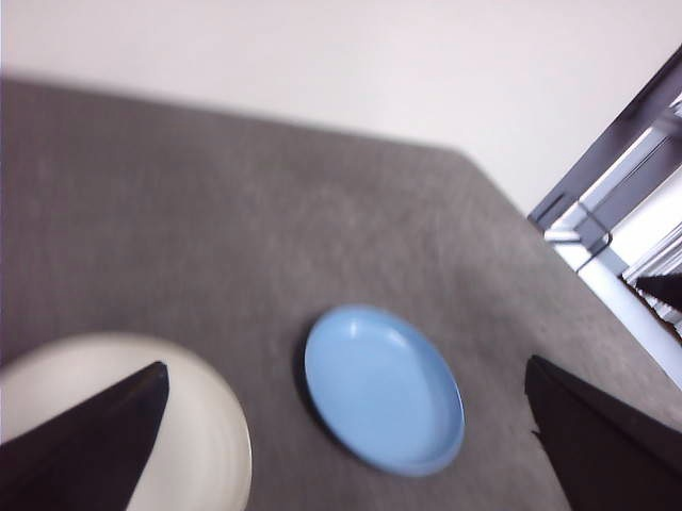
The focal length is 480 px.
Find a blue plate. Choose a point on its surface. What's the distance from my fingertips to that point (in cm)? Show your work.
Where the fingertips would meet: at (352, 372), depth ~ 12.3 cm
Blue plate: at (382, 385), depth ~ 54.6 cm
Forward = object depth - fingertip depth = 54.6 - 12.3 = 42.3 cm
Right of the fingertips ~ 3.6 cm
Down from the fingertips ~ 11.7 cm
Total distance = sqrt(forward**2 + right**2 + down**2) = sqrt(42.3**2 + 3.6**2 + 11.7**2) = 44.0 cm
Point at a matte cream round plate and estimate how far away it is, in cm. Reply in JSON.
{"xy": [197, 468], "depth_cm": 39.1}
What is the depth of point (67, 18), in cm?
60.6
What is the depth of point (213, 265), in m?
0.56
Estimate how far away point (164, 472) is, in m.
0.38
